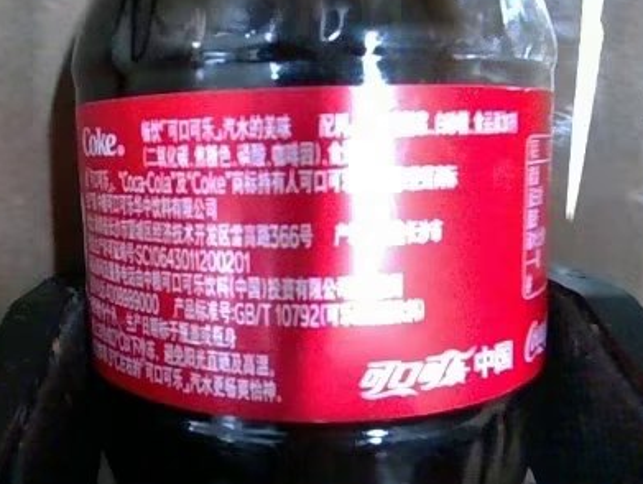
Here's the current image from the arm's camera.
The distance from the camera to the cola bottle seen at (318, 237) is 6.1 cm.
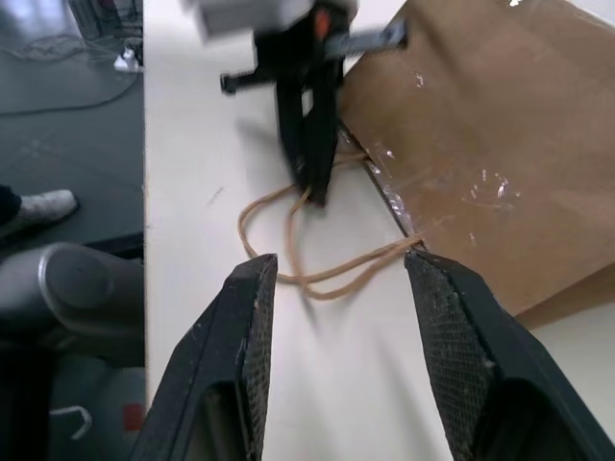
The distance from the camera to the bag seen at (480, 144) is 18.0 cm.
